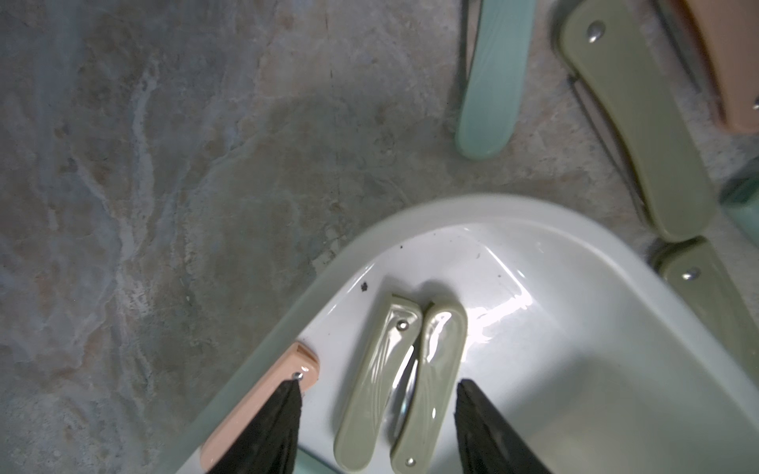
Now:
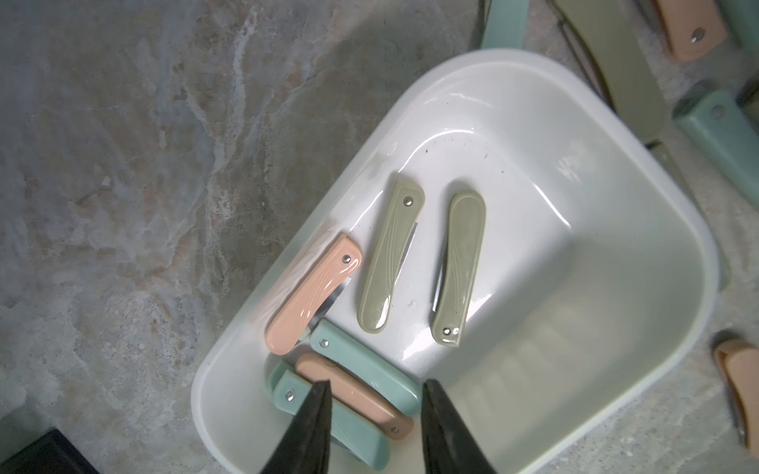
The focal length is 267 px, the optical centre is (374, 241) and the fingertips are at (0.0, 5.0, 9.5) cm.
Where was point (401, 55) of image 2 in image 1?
[355, 119]
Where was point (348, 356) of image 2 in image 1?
out of view
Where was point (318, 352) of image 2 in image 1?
out of view
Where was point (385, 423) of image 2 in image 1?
out of view
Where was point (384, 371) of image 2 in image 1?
out of view
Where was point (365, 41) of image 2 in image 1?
[306, 100]
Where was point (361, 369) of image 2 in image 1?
out of view
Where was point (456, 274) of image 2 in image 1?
[427, 399]
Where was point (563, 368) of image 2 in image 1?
out of view
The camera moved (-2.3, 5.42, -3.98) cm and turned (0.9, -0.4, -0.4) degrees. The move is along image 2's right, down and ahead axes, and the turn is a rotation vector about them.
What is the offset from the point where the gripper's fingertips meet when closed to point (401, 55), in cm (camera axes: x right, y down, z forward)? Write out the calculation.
In image 1: (355, 119)
Lens distortion: small, but non-square pixels can throw off triangulation
Estimated depth ≈ 15.6 cm
Right of the camera ≈ 1.6 cm
Down from the camera ≈ -10.2 cm
From the fingertips = (right, down, depth) − fingertips = (1.6, -10.2, 15.6) − (0.0, 5.0, 9.5) = (1.6, -15.2, 6.1) cm
Between the fingers? no
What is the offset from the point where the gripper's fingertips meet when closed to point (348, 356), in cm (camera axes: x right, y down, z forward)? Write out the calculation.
In image 1: out of view, so can't triangulate
Estimated depth ≈ 19.3 cm
Right of the camera ≈ -1.9 cm
Down from the camera ≈ 7.8 cm
From the fingertips = (right, down, depth) − fingertips = (-1.9, 7.8, 19.3) − (0.0, 5.0, 9.5) = (-1.9, 2.8, 9.8) cm
Between the fingers? no
